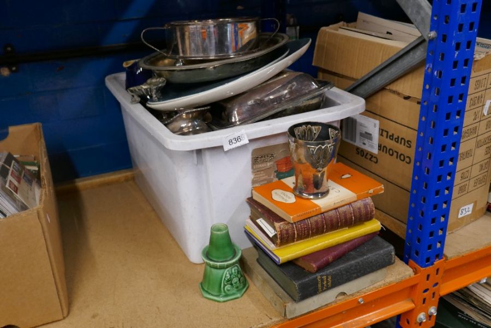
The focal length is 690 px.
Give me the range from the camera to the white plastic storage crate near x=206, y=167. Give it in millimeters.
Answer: 1320 mm
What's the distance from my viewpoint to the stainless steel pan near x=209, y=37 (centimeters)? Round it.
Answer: 140 cm
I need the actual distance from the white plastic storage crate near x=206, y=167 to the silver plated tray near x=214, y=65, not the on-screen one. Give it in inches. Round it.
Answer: 8 in
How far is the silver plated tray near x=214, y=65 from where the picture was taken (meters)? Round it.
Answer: 1.35 m
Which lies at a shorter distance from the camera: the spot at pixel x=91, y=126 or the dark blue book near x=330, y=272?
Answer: The dark blue book near x=330, y=272
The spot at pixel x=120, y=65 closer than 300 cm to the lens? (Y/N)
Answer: Y
